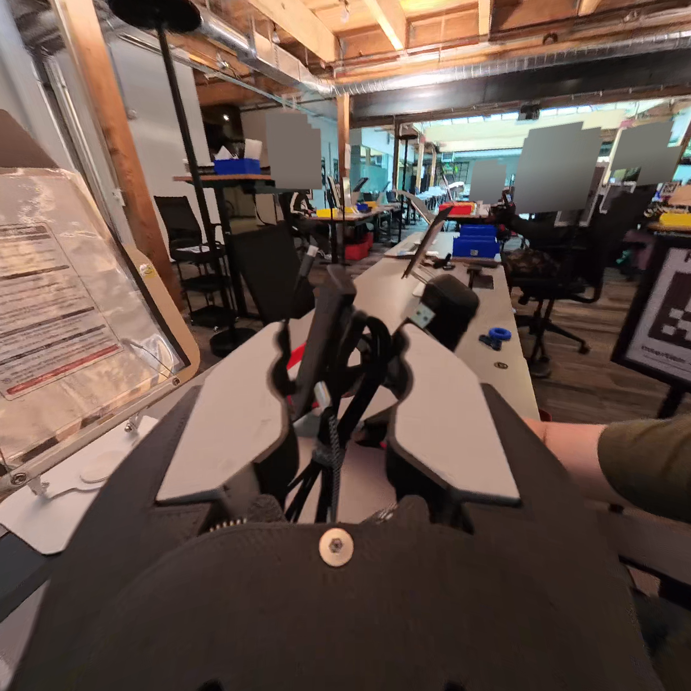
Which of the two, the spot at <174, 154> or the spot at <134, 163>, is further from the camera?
It would be the spot at <174, 154>.
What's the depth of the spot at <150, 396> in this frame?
The camera is 42.2 centimeters from the spot at <150, 396>.
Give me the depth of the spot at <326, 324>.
Its depth is about 14.8 centimeters.
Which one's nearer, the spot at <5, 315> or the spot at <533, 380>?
The spot at <5, 315> is in front.
